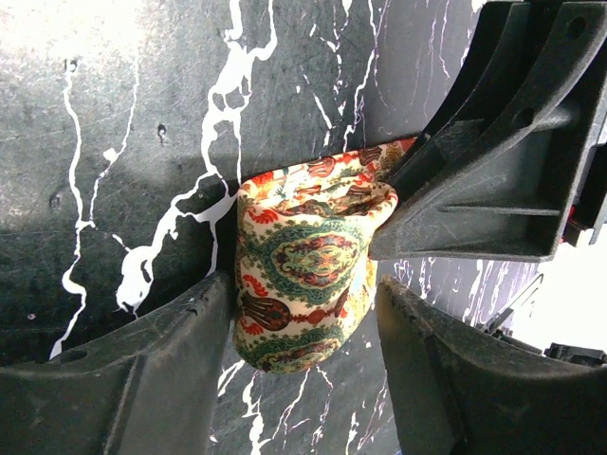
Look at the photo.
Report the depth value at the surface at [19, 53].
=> ~8.8 centimeters
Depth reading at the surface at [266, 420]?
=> ~19.9 centimeters
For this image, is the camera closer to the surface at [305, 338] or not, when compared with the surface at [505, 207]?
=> Yes
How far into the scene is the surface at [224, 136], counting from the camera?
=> ~13.5 centimeters
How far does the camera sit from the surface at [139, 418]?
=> ~6.9 centimeters
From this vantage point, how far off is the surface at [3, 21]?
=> ~8.5 centimeters
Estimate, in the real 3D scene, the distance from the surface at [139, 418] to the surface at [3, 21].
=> ~8.4 centimeters
